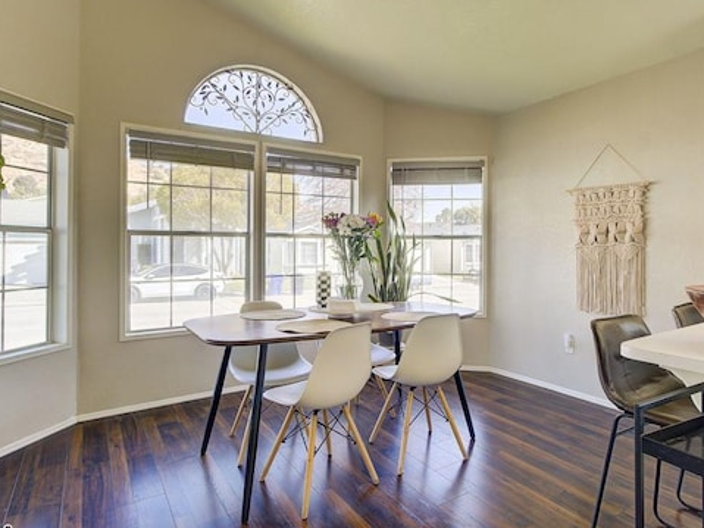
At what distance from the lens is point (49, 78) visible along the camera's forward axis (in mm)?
2866

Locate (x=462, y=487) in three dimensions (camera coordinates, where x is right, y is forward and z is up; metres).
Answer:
(0.56, 2.25, -1.12)

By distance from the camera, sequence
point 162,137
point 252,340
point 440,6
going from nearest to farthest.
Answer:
point 252,340, point 440,6, point 162,137

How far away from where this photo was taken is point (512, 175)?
4.01 m

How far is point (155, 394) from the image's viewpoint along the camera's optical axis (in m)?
3.43

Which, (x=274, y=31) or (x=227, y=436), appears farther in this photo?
(x=274, y=31)

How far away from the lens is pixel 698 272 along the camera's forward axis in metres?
2.75

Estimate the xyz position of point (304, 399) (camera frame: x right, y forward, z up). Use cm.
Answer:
(-21, 209, -62)

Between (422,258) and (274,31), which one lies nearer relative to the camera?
(274,31)

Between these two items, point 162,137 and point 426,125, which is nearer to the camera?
point 162,137

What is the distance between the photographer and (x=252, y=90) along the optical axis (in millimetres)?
3773

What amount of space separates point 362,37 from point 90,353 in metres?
2.96

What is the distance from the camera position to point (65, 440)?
9.46 ft

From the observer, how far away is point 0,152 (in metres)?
2.74

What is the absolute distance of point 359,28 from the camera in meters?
3.19

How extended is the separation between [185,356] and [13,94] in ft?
6.60

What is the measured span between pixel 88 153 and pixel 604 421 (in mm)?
3970

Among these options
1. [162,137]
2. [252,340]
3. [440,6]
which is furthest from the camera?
[162,137]

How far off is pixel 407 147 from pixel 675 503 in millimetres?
3338

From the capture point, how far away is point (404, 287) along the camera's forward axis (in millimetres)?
4055

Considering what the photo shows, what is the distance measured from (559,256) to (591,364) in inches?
34.5

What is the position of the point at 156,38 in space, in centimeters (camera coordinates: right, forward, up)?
(-142, 333, 165)

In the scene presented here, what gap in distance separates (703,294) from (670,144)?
2487 millimetres
